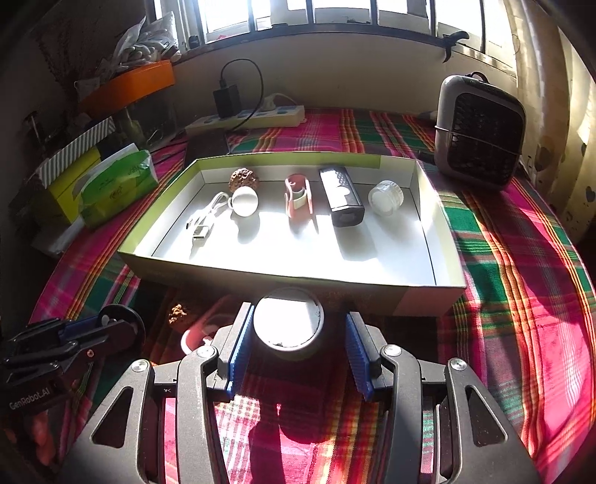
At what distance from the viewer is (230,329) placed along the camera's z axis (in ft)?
0.31

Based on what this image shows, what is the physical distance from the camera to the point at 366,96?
42.2cm

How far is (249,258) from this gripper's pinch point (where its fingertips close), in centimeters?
6.4

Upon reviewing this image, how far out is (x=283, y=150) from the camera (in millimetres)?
300

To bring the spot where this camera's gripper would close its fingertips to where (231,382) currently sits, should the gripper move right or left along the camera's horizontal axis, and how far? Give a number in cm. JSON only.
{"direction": "left", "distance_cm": 2.4}

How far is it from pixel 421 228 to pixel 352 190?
0.224 feet

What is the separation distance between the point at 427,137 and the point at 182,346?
1.486 feet

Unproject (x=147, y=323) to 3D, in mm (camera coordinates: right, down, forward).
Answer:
(-114, 56, 142)

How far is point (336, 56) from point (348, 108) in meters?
0.13

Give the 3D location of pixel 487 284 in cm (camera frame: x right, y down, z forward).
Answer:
(14.9, 2.7, 13.2)

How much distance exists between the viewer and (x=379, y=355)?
76 millimetres

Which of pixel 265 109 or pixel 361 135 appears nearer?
pixel 361 135

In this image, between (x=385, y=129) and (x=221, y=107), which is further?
(x=221, y=107)

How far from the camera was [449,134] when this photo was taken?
7.46 inches

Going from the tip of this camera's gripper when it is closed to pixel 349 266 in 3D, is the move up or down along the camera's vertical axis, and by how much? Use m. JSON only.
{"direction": "up", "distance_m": 0.024}

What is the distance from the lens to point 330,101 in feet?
1.47

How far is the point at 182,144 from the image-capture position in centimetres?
40.2

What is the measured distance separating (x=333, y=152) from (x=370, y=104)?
36.0 centimetres

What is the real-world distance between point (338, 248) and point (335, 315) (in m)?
0.06

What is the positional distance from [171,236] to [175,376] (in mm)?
165

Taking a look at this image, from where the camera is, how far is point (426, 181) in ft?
0.55

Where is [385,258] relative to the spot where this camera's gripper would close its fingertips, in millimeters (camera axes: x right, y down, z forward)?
(65, -30, 31)

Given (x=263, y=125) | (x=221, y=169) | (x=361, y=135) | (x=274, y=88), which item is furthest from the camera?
(x=274, y=88)

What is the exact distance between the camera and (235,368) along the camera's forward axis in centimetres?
7.4

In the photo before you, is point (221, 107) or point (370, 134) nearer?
point (370, 134)

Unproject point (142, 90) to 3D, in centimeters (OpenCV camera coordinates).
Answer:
(-34.2, -35.2, 32.6)

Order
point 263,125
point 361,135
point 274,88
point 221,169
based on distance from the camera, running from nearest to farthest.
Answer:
point 221,169
point 361,135
point 263,125
point 274,88
